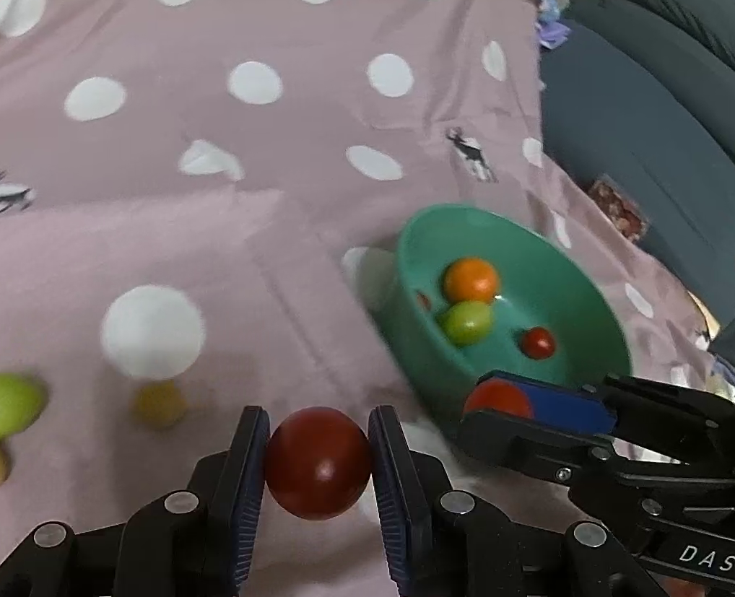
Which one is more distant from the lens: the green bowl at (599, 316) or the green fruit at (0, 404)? green bowl
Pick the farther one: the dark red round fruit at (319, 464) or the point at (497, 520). dark red round fruit at (319, 464)
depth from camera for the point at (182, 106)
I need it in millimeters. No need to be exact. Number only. 430
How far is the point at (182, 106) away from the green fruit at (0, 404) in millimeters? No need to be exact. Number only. 380
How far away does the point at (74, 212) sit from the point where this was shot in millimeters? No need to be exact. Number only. 259
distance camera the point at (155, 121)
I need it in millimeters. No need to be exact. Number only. 399
